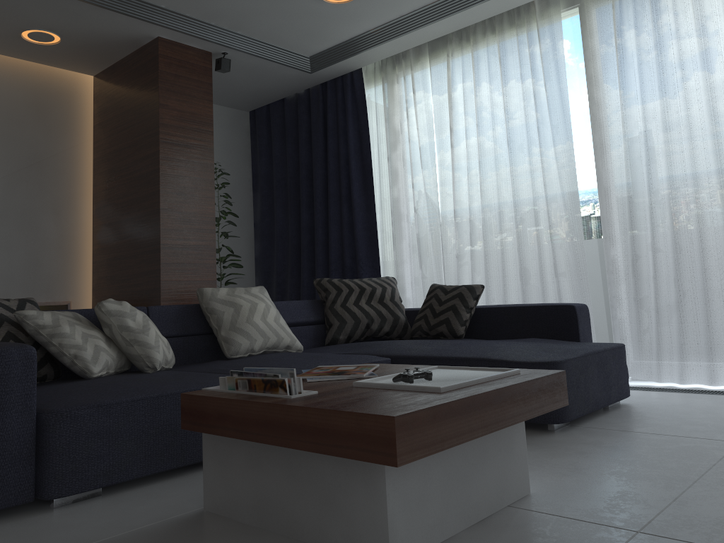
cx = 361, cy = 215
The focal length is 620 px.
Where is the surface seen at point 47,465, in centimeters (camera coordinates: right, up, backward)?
(-95, -75, -189)

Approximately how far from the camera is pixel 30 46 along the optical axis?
4577mm

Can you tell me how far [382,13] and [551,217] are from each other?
5.96 ft

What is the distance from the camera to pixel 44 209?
4.90 meters

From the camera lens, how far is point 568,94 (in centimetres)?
418

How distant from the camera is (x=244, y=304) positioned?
3.35 meters

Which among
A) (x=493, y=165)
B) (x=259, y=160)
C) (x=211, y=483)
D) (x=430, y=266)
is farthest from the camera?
(x=259, y=160)

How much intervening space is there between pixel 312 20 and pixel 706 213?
2.81 meters

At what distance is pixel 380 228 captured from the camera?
5.25 metres

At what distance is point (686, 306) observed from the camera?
355cm

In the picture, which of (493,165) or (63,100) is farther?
(63,100)

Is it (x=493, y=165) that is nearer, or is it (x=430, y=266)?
(x=493, y=165)

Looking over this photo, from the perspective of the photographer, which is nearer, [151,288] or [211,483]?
[211,483]

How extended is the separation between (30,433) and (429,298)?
8.21ft

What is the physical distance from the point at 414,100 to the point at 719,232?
95.2 inches

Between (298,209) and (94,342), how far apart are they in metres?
3.36

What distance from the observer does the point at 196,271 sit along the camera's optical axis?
4500 millimetres

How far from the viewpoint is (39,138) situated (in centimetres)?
495

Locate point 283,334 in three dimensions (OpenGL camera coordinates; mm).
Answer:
(-425, -644, -3398)

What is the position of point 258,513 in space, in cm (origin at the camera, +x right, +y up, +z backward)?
(-27, -79, -165)

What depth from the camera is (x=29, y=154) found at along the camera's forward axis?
4870 millimetres

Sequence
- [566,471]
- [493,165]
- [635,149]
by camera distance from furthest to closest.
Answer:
[493,165]
[635,149]
[566,471]

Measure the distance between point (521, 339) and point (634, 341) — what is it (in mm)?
855
